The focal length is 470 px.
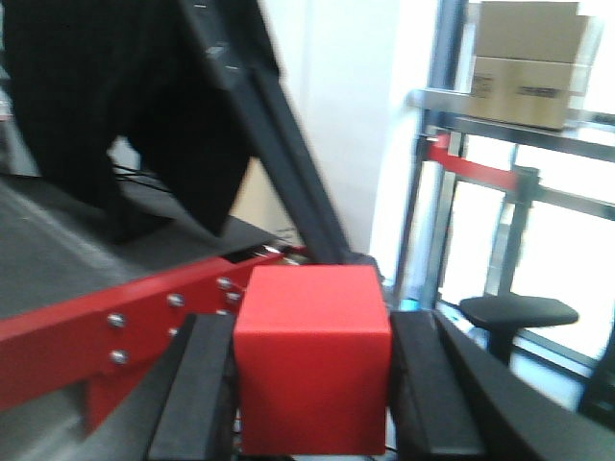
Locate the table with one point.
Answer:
(143, 317)

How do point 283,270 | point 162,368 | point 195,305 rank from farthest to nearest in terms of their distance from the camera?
point 195,305
point 283,270
point 162,368

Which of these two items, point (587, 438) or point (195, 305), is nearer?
point (587, 438)

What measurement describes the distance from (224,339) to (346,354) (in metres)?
0.024

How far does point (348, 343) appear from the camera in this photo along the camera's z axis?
0.308 feet

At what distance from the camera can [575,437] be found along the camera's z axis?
0.216ft

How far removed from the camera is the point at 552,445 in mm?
64

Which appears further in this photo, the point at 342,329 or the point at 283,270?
the point at 283,270

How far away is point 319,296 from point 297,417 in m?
0.025

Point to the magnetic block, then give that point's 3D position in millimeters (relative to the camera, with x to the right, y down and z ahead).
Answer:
(313, 359), at (1, 29, 94)

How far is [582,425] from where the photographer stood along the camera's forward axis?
2.72 inches

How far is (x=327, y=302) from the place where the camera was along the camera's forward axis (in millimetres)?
103

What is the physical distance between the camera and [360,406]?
3.85 inches

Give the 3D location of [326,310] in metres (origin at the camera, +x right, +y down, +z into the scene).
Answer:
(0.004, 0.020, 0.100)

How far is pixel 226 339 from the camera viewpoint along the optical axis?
3.72 inches

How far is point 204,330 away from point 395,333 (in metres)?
0.039

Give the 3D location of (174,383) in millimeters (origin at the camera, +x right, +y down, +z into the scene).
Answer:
(-23, 30, 84)

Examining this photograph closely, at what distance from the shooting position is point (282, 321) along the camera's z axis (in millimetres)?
96
